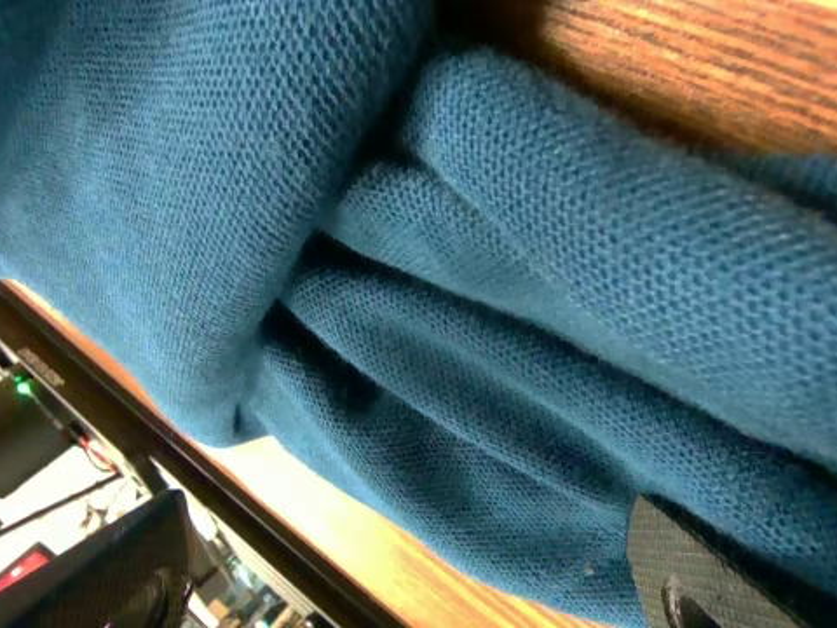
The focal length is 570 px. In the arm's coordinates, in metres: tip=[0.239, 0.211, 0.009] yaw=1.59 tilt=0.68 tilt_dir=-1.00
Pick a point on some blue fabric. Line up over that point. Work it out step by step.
Blue fabric: pixel (544, 316)
Spot straight below the gripper: (478, 446)
Gap right in the picture ≈ 0.008 m
Gap up in the picture ≈ 0.038 m
Picture right, in the arm's axes = (cos(yaw), sin(yaw)) = (cos(1.59), sin(1.59)) = (-0.019, 1.000)
Picture up, in the arm's axes = (-sin(yaw), cos(yaw)) = (-1.000, -0.019)
Move = gap right × picture right + gap up × picture up = 0.008 × (-0.019, 1.000) + 0.038 × (-1.000, -0.019) = (-0.038, 0.007) m
Target = tip + move = (0.239, 0.211) + (-0.038, 0.007) = (0.201, 0.218) m
Distance to move = √((-0.038)² + 0.007²) = 0.039 m
Lined up before the move (within 0.02 m)? 0.039 ≥ 0.02, so no
